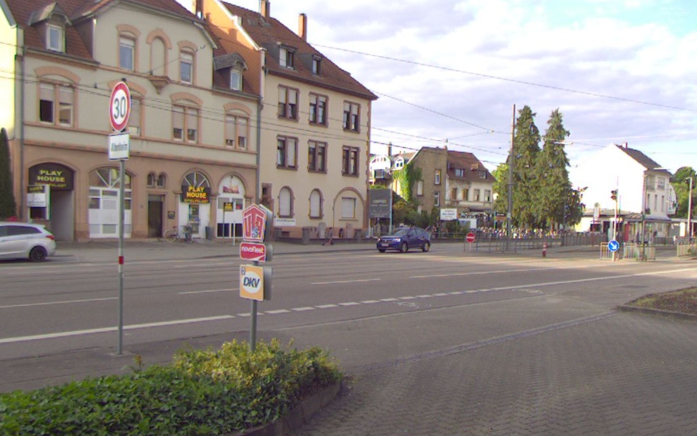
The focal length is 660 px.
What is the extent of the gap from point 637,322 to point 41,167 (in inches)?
1216

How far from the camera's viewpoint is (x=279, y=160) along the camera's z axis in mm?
46945

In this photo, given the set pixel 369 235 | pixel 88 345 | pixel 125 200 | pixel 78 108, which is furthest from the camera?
pixel 369 235

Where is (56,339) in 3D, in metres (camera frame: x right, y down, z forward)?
(-4.22, 1.69, 9.42)

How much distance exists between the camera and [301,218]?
159 ft

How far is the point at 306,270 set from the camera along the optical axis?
70.1ft

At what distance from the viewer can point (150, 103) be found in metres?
38.5

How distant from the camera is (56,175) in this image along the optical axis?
1359 inches

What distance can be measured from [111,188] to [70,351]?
1210 inches

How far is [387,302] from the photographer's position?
570 inches

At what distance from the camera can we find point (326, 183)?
50508 mm

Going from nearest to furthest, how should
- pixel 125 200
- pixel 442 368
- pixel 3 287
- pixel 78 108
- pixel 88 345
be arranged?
1. pixel 442 368
2. pixel 88 345
3. pixel 3 287
4. pixel 78 108
5. pixel 125 200

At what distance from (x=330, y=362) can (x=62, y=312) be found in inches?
253

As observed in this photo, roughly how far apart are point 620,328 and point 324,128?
40.8 m

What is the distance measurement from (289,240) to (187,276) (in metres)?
24.5

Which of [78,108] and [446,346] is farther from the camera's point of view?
[78,108]

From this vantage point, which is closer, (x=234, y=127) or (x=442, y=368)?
(x=442, y=368)

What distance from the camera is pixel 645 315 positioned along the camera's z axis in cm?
1240

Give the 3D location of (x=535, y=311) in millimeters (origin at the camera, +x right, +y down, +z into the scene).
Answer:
(3730, 1792, 13159)

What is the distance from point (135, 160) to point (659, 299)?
30709mm

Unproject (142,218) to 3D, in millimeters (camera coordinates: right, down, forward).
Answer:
(-11918, 67, 38141)

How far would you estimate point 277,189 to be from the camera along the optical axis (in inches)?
1841

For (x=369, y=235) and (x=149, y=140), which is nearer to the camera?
(x=149, y=140)
